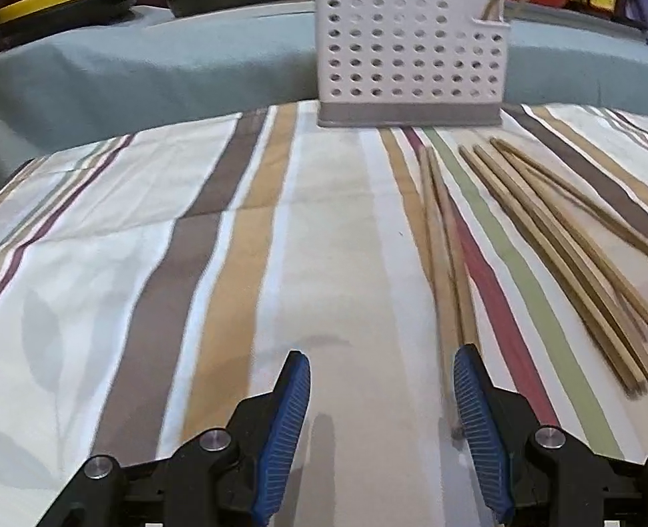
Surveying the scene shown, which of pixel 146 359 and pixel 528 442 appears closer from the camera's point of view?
pixel 528 442

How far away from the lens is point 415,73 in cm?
33.6

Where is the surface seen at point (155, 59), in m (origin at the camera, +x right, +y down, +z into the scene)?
(-0.235, -0.268, 0.468)

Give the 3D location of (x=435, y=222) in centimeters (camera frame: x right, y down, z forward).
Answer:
(6.3, -2.4, 22.7)

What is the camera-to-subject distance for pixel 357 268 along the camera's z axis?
0.199 metres

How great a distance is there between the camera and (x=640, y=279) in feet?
0.562

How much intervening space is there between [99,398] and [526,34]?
24.54 inches

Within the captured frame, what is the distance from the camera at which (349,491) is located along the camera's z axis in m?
0.113

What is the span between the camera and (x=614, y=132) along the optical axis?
14.06 inches

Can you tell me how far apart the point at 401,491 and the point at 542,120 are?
417 millimetres

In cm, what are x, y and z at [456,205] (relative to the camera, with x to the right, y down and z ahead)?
(8.2, -3.6, 24.2)

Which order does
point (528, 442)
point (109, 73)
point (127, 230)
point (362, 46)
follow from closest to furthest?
point (528, 442)
point (127, 230)
point (362, 46)
point (109, 73)

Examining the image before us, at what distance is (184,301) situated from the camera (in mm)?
188

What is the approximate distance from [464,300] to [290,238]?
0.326ft

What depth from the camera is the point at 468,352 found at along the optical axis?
0.110 m

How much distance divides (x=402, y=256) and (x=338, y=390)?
85 millimetres

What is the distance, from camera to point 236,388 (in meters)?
0.148

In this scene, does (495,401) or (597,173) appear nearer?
(495,401)

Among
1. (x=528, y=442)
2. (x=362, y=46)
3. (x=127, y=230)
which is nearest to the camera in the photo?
(x=528, y=442)

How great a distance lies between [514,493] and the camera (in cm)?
6.0

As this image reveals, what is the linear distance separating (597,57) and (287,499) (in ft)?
2.140

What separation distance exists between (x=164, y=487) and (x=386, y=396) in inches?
3.53

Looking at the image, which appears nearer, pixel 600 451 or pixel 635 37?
pixel 600 451
